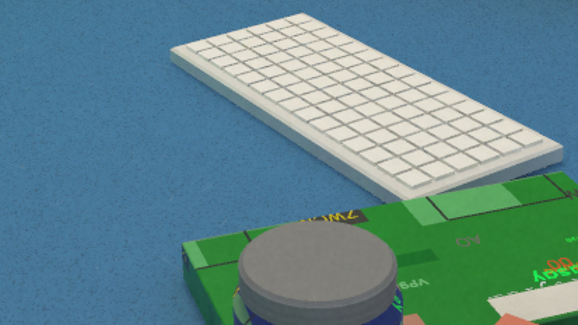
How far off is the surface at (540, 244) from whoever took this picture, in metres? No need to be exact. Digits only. 0.71
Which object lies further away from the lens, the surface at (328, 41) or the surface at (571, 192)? surface at (328, 41)
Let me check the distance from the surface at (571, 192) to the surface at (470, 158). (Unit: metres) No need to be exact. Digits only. 0.08
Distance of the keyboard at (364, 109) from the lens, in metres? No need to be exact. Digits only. 0.88
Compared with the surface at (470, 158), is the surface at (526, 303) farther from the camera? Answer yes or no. no
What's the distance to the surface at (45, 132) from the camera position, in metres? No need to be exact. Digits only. 0.90
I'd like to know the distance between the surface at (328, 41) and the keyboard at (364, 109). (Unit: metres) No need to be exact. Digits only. 0.13
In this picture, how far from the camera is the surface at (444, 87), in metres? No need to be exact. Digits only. 0.92
